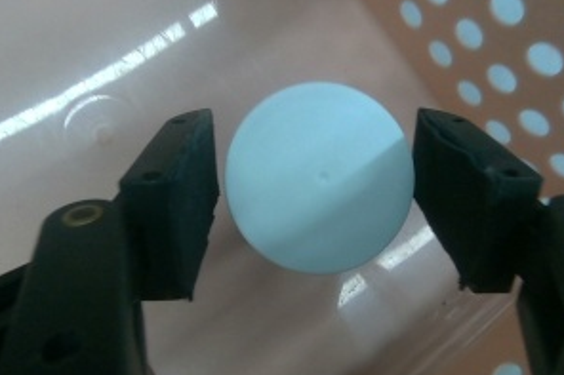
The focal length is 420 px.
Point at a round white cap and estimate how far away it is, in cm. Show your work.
Location: (319, 176)
Opposite edges: (319, 82), (319, 273)
Apparent size = 273 - 82 = 191 px
True size ≈ 4.0 cm
Distance from the camera = focal length · true size / apparent size = 420 · 4.0 / 191 = 8.8 cm
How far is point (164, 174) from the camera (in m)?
0.07
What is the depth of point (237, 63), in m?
0.14
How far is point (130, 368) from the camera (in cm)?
4.8
